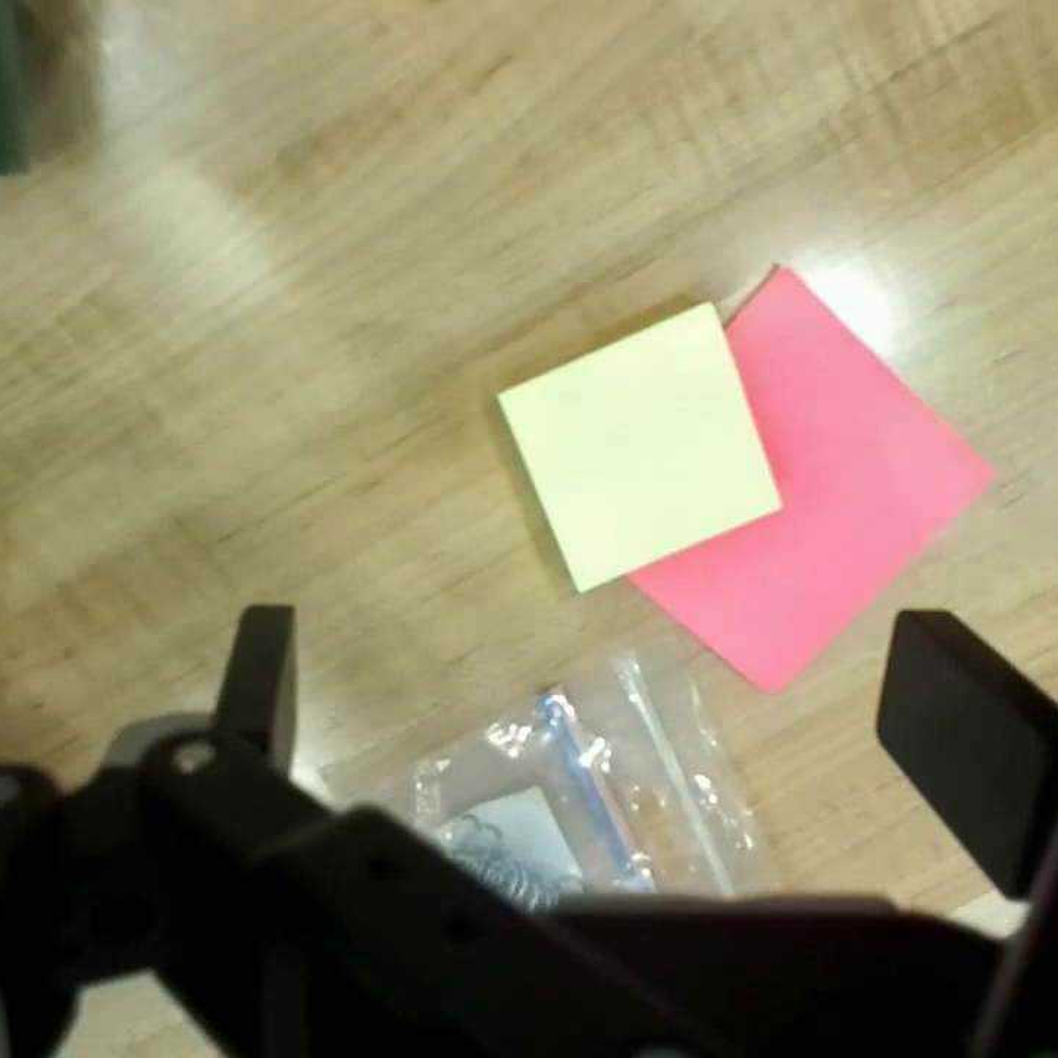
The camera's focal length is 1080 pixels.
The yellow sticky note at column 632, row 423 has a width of 51 mm.
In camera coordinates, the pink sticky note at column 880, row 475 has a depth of 260 mm.
